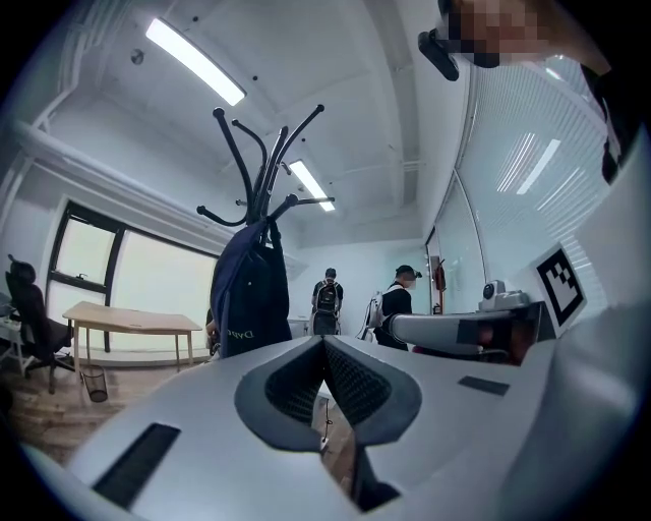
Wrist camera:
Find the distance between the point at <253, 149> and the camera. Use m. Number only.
1.93
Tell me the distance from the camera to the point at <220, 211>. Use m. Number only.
2.18
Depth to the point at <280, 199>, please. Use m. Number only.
3.23
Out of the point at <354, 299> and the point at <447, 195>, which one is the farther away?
point at <354, 299>
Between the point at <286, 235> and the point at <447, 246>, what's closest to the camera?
point at <447, 246>
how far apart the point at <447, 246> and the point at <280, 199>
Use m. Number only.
3.22
